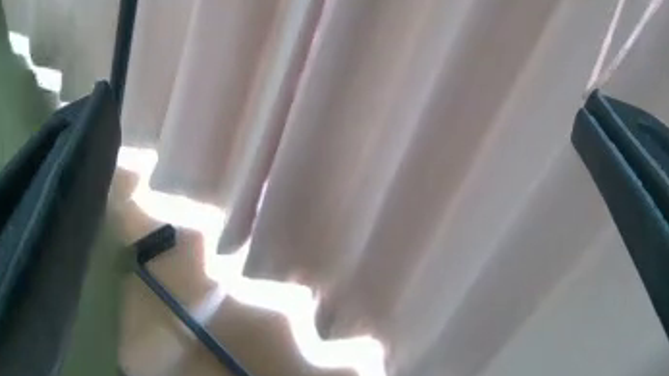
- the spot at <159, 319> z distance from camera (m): 1.12
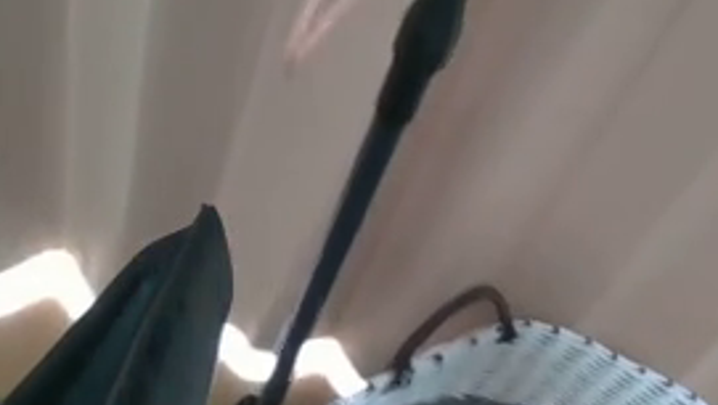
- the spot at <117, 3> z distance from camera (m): 0.84
